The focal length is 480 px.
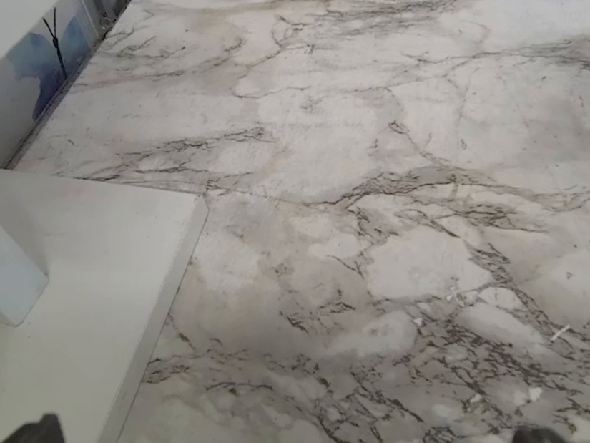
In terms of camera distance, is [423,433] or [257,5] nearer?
[423,433]

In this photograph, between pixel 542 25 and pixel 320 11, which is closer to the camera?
pixel 542 25

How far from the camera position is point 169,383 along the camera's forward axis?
0.731 feet

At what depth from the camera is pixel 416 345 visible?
8.73 inches

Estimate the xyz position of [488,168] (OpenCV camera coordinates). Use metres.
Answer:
(0.109, -0.029, 0.274)

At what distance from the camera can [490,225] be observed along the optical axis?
0.253 metres

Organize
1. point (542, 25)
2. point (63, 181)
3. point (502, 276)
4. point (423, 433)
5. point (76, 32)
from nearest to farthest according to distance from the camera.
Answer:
1. point (423, 433)
2. point (502, 276)
3. point (63, 181)
4. point (542, 25)
5. point (76, 32)

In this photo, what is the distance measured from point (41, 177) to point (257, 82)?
0.153m

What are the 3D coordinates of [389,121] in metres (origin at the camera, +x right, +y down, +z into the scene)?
(0.060, -0.060, 0.303)

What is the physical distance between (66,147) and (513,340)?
0.288 metres

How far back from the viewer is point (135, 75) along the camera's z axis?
14.17 inches

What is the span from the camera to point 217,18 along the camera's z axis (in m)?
0.394

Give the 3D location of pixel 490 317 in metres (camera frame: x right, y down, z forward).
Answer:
(0.088, 0.040, 0.226)

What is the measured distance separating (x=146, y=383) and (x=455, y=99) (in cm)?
23.9

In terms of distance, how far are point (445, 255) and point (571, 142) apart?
0.108 m

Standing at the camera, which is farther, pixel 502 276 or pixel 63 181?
pixel 63 181

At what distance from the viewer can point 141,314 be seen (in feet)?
0.742

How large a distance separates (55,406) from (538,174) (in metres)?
0.261

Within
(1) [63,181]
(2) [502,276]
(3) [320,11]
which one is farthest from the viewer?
(3) [320,11]

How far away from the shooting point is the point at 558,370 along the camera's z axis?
21.0 cm

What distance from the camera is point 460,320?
226mm

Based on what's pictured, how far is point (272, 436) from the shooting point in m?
0.206

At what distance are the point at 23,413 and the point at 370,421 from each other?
0.145 metres
